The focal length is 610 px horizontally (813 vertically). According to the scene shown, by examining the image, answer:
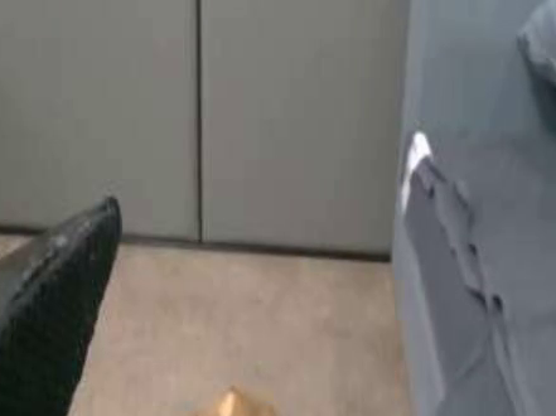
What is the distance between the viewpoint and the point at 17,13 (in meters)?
1.20

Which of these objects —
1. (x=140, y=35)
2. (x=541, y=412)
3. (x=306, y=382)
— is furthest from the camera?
(x=140, y=35)

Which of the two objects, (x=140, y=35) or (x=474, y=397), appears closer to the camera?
(x=474, y=397)

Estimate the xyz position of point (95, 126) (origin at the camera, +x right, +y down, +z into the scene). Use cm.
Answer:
(-35.9, -12.0, 125.3)

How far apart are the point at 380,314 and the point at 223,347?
0.927ft

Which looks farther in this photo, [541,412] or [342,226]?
[342,226]

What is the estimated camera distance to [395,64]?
115.1cm

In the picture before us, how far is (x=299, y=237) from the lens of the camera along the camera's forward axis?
4.192 feet

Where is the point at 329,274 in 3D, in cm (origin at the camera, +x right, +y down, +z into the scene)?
(10.1, 9.7, 118.9)

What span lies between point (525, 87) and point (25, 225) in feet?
3.31

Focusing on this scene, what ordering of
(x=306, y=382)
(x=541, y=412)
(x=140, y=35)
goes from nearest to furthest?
(x=541, y=412) → (x=306, y=382) → (x=140, y=35)

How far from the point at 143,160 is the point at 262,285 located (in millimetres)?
324

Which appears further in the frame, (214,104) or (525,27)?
(214,104)

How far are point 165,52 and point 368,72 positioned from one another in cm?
38.8

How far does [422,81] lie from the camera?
0.98m

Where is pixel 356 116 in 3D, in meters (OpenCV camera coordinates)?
(0.153, -0.133, 1.188)

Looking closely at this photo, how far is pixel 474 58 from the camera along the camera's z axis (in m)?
0.96

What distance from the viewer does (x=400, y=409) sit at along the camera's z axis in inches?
34.57

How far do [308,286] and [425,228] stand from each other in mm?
495

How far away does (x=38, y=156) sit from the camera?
1.28m

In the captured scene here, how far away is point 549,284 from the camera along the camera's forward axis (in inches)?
18.21

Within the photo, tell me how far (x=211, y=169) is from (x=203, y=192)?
41 millimetres

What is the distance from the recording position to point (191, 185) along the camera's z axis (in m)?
1.27
